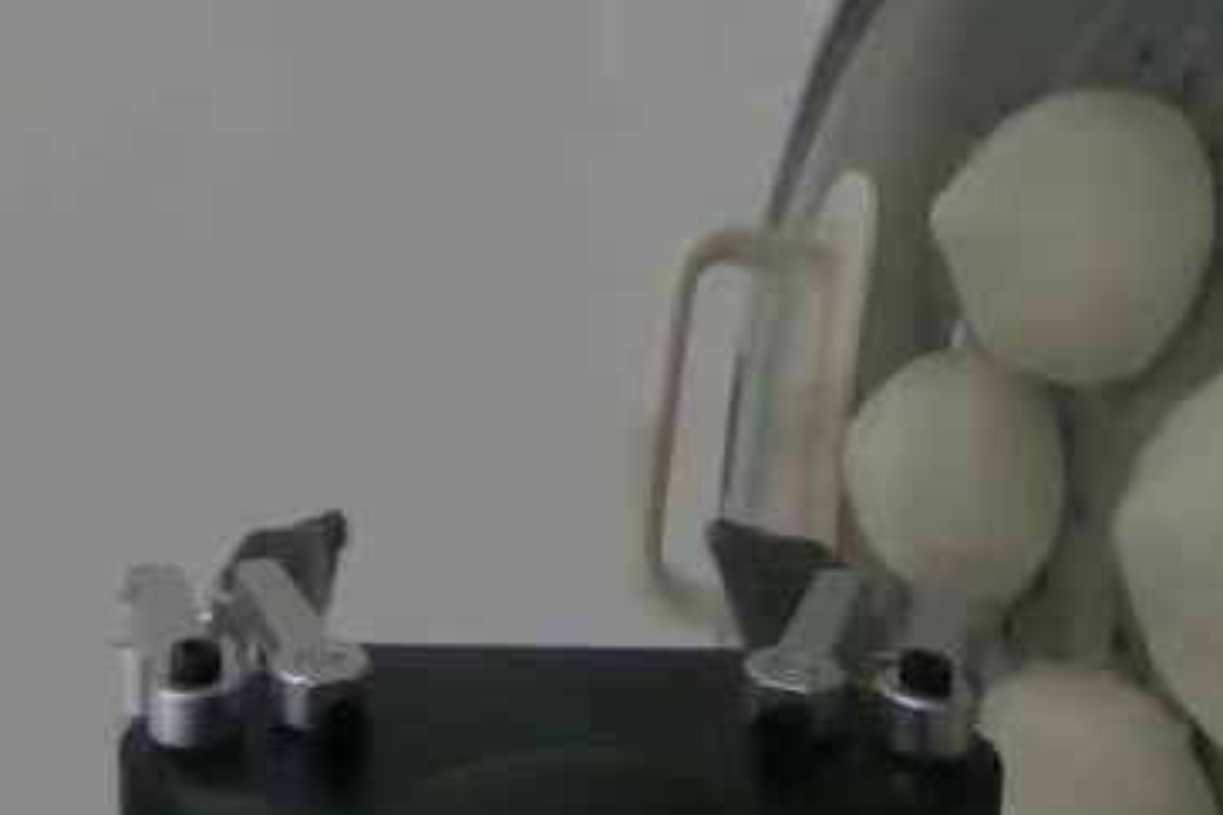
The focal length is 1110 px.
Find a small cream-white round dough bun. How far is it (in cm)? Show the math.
Location: (1076, 203)
Opposite edges: (989, 350), (1174, 113)
Size in pixels = sqrt((1174 - 989)^2 + (350 - 113)^2) = 301 px
Real size ≈ 7.4 cm
Depth = focal length * real size / size in pixels = 1110 * 7.4 / 301 = 27.3 cm
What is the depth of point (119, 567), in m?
0.561
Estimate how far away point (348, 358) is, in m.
0.570
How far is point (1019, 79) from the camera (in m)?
0.321
